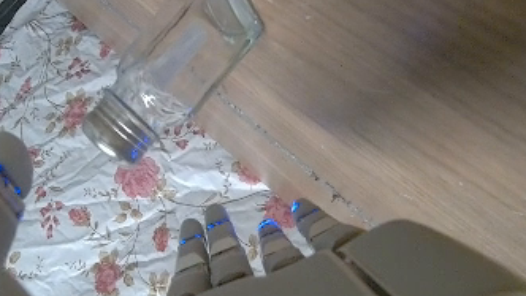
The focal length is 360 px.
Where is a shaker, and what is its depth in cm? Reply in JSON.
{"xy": [175, 60], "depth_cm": 17.1}
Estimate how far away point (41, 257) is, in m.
0.659
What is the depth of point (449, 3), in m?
0.097
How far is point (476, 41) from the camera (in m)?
0.100
